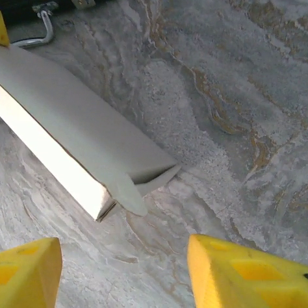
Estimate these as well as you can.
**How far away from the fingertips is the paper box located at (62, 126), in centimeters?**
9.7

